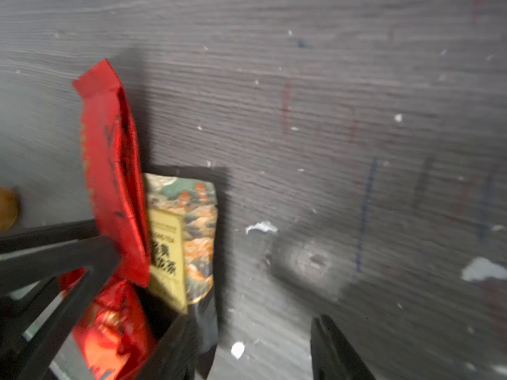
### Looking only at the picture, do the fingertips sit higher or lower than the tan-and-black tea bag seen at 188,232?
lower

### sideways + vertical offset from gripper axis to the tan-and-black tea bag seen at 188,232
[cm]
left: 3.4; up: 1.2

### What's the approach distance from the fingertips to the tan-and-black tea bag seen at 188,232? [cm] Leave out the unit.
3.5

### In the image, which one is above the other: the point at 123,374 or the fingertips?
the fingertips

